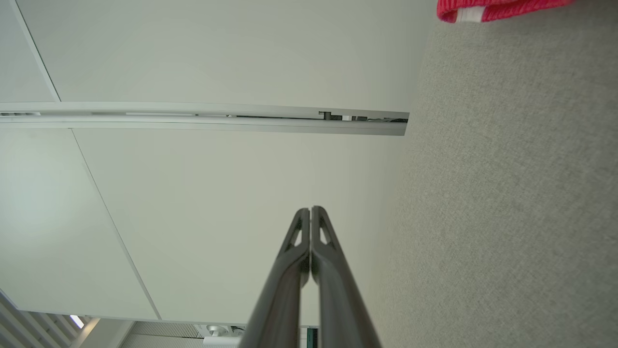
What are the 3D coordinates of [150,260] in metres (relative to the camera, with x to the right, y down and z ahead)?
(-0.601, 0.258, 0.894)

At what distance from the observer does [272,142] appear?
70.4cm

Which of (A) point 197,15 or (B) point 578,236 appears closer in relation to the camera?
(B) point 578,236

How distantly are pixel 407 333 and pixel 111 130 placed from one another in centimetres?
87.1

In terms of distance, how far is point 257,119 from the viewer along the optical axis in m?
0.675

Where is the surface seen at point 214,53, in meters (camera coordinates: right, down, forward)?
(-0.239, -0.350, 0.594)

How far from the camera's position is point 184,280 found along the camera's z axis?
3.078 ft

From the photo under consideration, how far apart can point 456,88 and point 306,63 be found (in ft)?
1.517

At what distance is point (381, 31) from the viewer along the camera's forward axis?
56.0cm

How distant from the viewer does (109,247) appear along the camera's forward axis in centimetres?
85.7

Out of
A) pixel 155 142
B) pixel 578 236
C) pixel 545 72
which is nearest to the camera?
pixel 578 236

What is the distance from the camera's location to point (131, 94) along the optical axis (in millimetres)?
641

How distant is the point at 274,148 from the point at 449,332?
1.994 ft

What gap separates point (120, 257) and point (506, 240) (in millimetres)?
1128

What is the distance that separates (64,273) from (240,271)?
2.263 ft

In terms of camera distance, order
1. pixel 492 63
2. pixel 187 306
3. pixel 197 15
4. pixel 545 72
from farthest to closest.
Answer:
1. pixel 187 306
2. pixel 197 15
3. pixel 492 63
4. pixel 545 72

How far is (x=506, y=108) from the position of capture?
166 mm

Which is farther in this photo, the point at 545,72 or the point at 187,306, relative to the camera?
the point at 187,306

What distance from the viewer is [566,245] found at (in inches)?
4.81

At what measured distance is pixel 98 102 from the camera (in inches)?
25.38

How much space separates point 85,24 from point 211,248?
72.4cm

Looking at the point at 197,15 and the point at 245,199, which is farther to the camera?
the point at 245,199

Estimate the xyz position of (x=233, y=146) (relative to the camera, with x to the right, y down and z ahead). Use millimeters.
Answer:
(-225, -139, 711)
